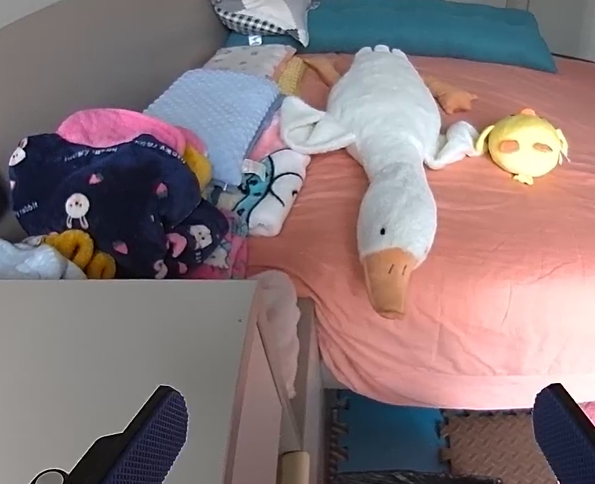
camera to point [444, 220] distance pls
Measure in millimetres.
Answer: 789 mm.
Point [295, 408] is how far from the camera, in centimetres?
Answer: 58.3 cm.
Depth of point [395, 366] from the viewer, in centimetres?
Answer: 80.3 cm.
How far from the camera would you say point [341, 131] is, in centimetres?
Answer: 91.7 cm.
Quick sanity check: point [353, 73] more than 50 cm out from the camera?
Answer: Yep.
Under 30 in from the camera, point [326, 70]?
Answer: Nope.
